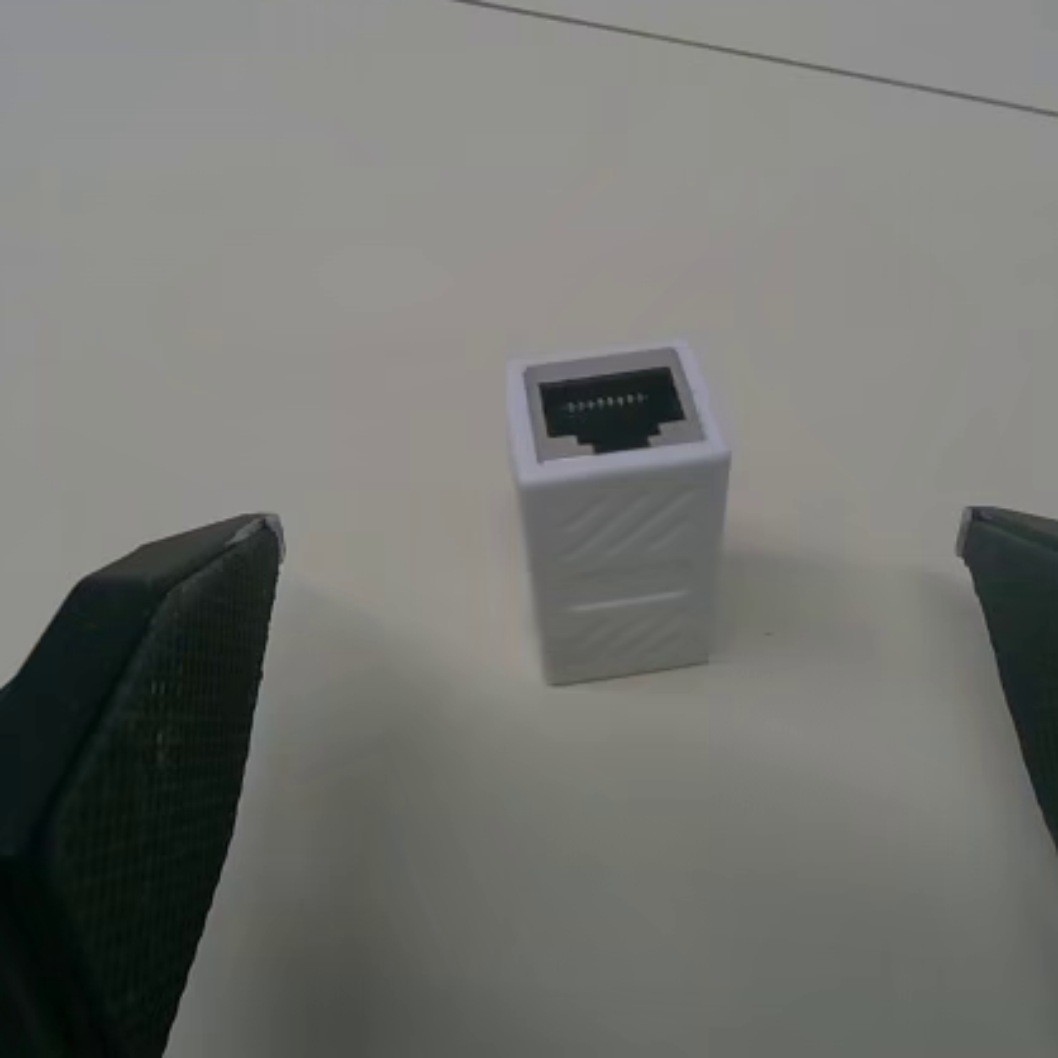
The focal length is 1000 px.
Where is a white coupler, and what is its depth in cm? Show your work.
Position in the image: (621, 568)
Opposite edges: (523, 525), (724, 497)
Apparent span = √((724 - 523)² + (525 - 497)²) = 203 px
Real span ≈ 2.0 cm
Distance = focal length × real span / apparent span = 1000 × 2.0 / 203 = 9.9 cm
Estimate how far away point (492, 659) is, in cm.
11.7
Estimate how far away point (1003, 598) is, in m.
0.092
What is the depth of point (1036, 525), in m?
0.090
